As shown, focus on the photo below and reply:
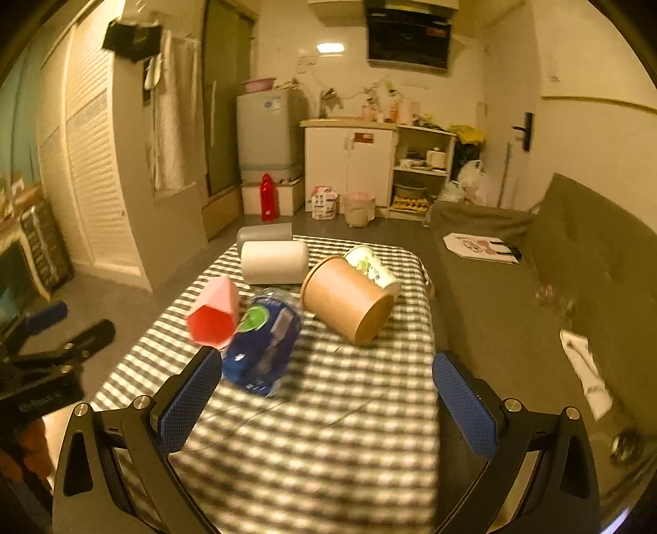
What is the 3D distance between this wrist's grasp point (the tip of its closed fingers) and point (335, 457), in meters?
0.139

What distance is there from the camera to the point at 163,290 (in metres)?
1.186

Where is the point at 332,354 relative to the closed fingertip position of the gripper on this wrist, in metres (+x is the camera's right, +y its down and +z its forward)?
(0.003, 0.057, 0.162)

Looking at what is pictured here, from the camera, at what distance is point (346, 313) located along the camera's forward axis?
27.6cm

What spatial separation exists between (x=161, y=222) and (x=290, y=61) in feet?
6.267

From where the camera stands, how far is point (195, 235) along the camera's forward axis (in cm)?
151.1

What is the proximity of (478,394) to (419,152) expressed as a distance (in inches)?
88.09

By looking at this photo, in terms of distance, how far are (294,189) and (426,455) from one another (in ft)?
6.700

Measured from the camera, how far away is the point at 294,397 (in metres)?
0.241

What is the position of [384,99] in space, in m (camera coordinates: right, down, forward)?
(0.498, -1.573, 1.827)

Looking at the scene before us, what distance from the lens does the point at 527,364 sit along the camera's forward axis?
1.532 feet

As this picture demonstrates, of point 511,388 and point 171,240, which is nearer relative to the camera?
point 511,388

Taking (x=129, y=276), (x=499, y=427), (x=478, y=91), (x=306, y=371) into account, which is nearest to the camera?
(x=499, y=427)

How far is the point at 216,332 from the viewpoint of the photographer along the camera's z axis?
28.3 centimetres

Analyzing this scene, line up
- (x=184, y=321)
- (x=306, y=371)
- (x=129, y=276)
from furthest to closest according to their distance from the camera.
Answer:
1. (x=129, y=276)
2. (x=184, y=321)
3. (x=306, y=371)

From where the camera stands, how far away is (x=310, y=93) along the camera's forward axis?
6.257 feet

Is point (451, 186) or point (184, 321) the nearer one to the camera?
point (184, 321)

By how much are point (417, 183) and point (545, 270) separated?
1455 millimetres

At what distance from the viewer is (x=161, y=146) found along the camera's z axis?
3.291 feet

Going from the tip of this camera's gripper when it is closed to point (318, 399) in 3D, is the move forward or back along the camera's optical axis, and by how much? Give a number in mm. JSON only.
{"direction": "forward", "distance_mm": 110}

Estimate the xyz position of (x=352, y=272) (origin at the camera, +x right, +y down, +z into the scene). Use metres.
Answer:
(0.028, -0.003, 0.299)

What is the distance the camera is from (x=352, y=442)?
0.198m

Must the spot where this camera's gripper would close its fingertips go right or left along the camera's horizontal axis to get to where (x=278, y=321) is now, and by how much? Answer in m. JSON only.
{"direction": "left", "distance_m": 0.053}

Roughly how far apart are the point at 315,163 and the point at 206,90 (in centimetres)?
106.1

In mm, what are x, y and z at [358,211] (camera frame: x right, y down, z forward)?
(219, -468, 1806)

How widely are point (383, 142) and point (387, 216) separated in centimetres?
61.4
